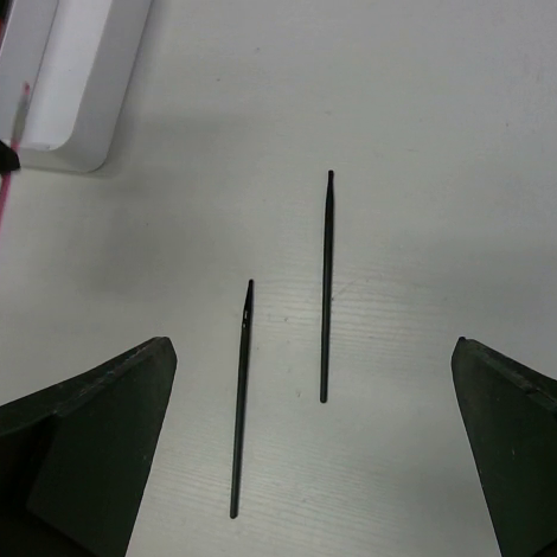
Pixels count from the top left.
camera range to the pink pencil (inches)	15.5
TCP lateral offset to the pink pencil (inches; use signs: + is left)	9.8
